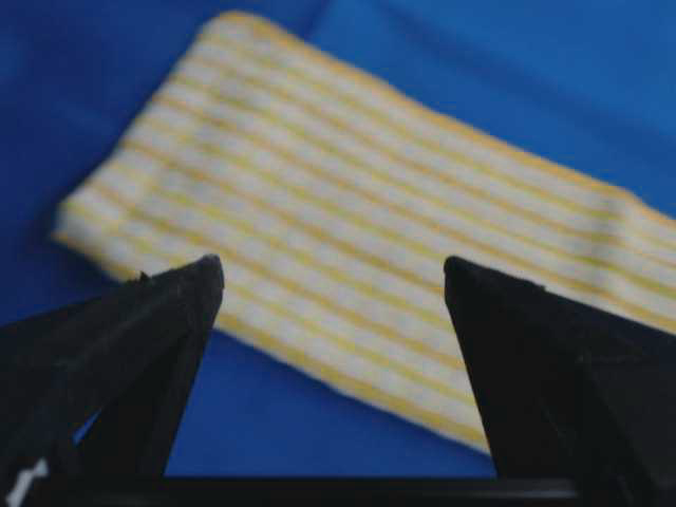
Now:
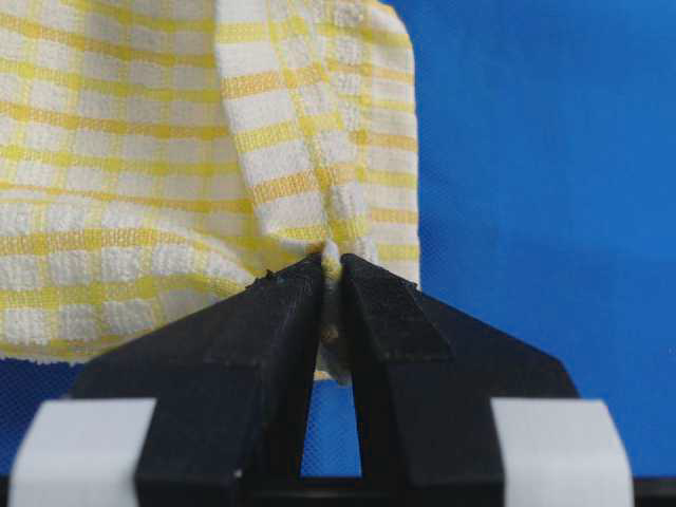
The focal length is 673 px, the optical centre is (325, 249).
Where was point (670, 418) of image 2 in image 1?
out of view
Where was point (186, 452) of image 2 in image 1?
on the gripper
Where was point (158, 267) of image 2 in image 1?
out of view
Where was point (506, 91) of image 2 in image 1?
out of view
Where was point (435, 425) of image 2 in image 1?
on the gripper
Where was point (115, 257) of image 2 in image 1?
out of view
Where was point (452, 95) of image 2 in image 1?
out of view
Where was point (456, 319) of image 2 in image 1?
on the gripper
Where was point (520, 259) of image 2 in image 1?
out of view
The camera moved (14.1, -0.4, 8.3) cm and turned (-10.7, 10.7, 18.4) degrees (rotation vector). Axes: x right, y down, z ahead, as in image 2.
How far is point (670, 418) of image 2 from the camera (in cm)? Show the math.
In image 1: out of view, so can't triangulate
Depth ≈ 22.7 cm
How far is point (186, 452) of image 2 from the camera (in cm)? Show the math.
In image 1: it moves with the camera, so can't triangulate
Depth ≈ 6.7 cm
